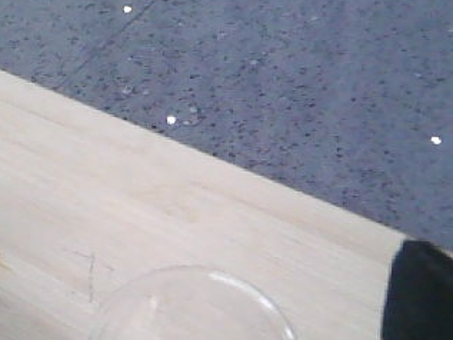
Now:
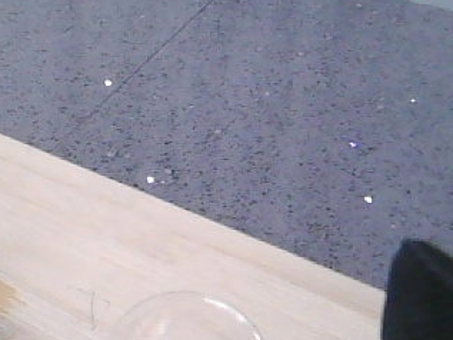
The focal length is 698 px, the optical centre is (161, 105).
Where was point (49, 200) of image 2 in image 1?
[48, 145]
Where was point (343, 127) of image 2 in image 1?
[406, 55]
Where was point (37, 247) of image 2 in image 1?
[30, 201]
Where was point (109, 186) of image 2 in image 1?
[119, 127]
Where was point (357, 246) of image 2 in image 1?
[422, 197]
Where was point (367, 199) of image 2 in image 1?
[435, 139]
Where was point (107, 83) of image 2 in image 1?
[127, 10]
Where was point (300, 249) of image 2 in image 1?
[350, 201]
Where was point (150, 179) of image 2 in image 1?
[171, 119]
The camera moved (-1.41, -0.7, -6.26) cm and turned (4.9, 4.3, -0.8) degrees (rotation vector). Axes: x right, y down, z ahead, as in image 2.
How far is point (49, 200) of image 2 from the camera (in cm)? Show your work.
Match in image 1: (48, 145)
Lens distortion: small
Corrected for the turn = (48, 145) rotated by (-4.9, -4.3, 0.8) degrees = (-9, 204)
Parallax in x = -9 - 49 = -58 px
Pixels from centre = -9 - 161 = -170 px
Depth = (focal length × move right - pixels from centre × move ahead) / parallax = (698 × (-1.41) - (-170) × (-6.26)) / (-58) = (-984.18 - 1064.2) / (-58) = -2048.38 / (-58) = 35.3 cm
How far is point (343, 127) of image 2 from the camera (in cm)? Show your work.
Match in image 1: (406, 55)
Lens distortion: small
Corrected for the turn = (406, 55) rotated by (-4.9, -4.3, 0.8) degrees = (348, 118)
Parallax in y = 118 - 127 = -9 px, too small to triangulate
Depth ≈ 43.9 cm
